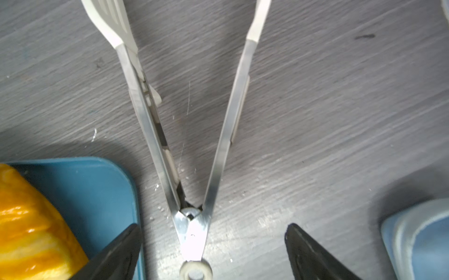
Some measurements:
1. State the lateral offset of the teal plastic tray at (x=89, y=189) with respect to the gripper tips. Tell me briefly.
11.0 cm left or so.
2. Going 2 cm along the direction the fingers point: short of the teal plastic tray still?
Yep
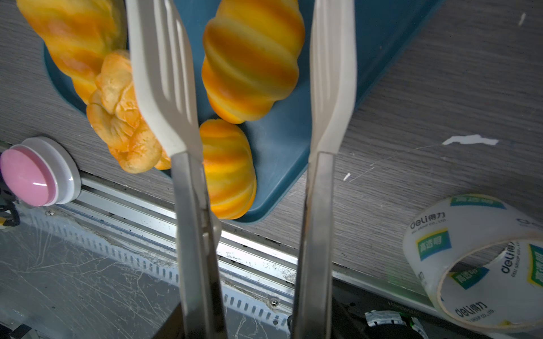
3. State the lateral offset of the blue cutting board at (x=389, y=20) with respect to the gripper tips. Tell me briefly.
8.9 cm right or so.
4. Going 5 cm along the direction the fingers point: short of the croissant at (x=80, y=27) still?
Yep
